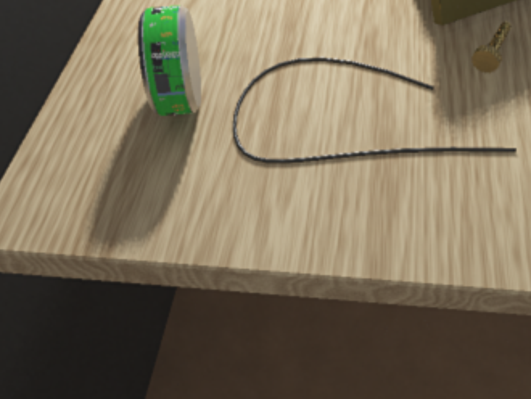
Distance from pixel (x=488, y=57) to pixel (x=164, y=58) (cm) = 27
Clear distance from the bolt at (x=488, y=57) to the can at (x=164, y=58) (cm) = 23
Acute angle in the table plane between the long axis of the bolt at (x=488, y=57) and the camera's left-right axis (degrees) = 58
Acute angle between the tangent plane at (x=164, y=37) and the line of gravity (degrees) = 63
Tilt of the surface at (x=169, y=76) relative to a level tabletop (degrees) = 66
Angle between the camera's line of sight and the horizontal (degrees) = 52
